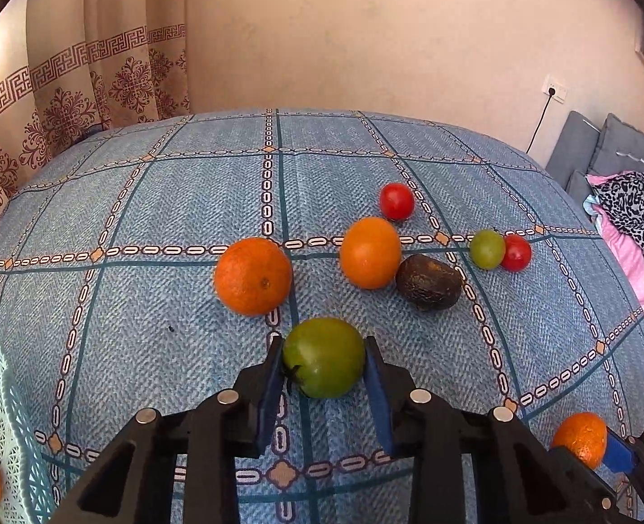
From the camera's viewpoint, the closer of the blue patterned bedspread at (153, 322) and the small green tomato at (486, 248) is the blue patterned bedspread.
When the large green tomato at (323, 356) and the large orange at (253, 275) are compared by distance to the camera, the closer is the large green tomato.
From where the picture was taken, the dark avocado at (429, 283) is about 13.4 cm away.
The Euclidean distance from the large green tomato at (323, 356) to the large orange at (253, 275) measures 4.8 cm.
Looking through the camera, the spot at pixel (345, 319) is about 14.4 cm away.
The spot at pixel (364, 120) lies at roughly 34.5 cm from the camera.
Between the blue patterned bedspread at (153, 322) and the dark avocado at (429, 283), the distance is 14.6 cm.
